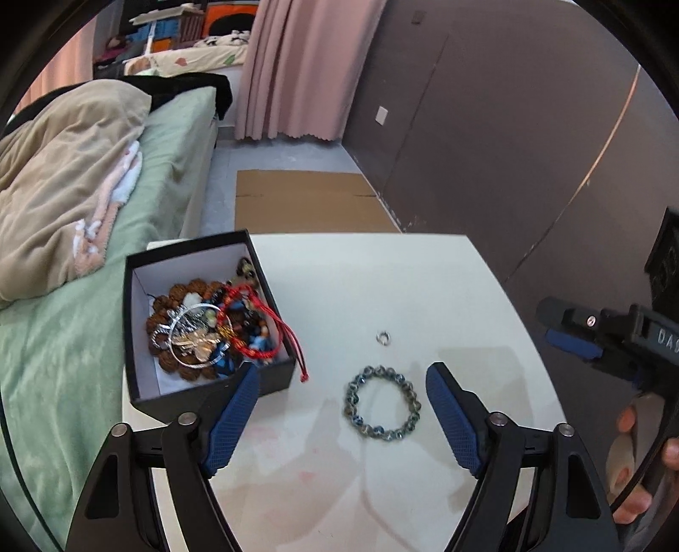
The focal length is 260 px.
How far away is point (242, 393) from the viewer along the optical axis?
3.54 inches

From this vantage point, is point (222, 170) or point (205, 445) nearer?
point (205, 445)

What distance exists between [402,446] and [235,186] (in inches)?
46.49

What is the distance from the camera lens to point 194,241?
6.87 inches

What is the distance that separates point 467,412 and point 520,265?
68.6cm

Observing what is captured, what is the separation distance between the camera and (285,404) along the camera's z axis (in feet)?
0.585

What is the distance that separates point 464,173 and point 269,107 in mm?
1138

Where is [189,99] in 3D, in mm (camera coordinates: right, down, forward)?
(-524, -671, 593)

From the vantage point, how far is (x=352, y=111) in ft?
4.427

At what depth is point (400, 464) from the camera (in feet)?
0.548

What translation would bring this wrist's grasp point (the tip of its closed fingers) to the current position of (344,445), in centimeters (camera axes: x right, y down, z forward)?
(0.3, 7.6, 3.9)

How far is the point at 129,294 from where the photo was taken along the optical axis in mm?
139

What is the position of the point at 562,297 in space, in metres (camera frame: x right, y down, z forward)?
(0.540, 0.005, 0.470)

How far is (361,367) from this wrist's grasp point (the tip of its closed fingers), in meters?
0.086

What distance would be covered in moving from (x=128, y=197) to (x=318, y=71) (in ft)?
4.524

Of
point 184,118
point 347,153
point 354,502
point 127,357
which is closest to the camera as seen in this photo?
point 127,357

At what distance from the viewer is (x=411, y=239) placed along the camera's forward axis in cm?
33.3

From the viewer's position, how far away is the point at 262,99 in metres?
1.081

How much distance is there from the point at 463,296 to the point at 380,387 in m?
0.164

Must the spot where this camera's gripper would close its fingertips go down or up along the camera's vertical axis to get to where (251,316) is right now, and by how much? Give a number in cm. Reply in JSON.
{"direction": "up", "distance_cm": 1.9}

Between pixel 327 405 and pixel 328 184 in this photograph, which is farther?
pixel 328 184

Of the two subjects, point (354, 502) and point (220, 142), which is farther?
point (220, 142)

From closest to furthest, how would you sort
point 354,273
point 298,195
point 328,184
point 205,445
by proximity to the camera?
point 205,445, point 354,273, point 298,195, point 328,184

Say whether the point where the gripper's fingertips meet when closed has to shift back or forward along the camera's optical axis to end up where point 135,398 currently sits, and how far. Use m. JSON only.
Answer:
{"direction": "back", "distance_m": 0.029}

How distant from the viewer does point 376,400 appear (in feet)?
0.646

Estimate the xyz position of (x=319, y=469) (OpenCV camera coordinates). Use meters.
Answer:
(-0.015, 0.123, 0.154)

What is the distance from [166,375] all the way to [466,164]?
910 millimetres
